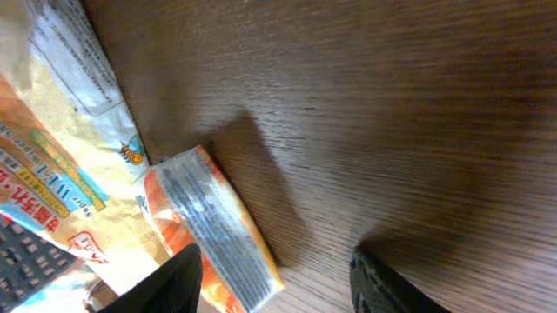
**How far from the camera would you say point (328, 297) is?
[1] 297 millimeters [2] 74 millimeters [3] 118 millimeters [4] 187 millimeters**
3

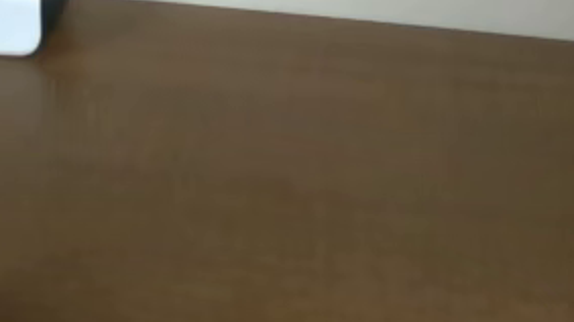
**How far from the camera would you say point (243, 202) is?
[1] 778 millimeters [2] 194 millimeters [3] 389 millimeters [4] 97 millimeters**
3

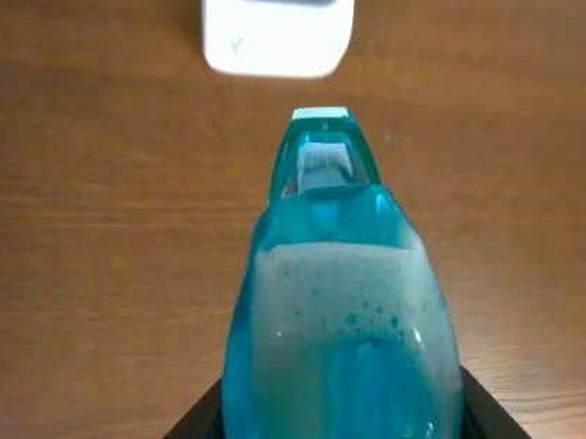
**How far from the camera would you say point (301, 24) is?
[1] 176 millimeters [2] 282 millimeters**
2

